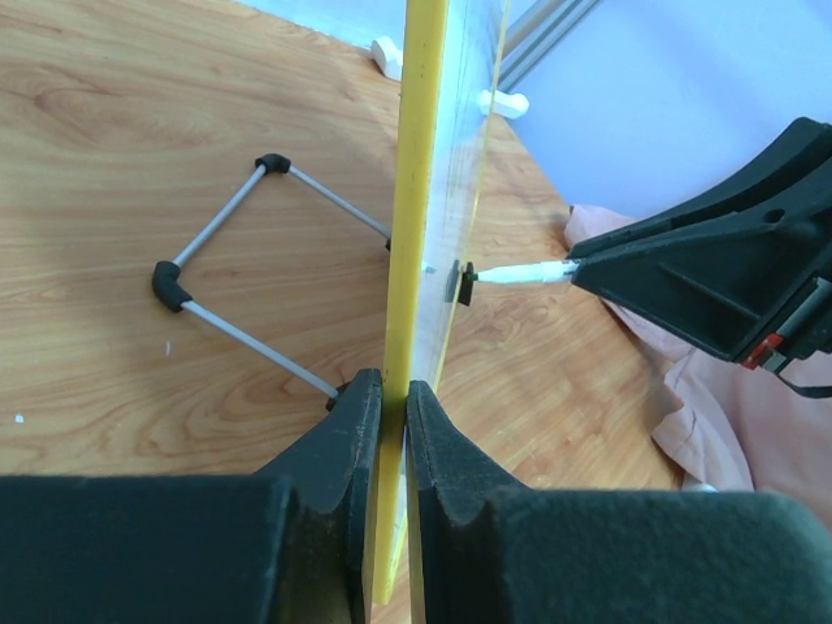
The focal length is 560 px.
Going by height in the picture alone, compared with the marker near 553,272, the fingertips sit lower.
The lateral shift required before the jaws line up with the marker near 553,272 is 7.1 centimeters right.
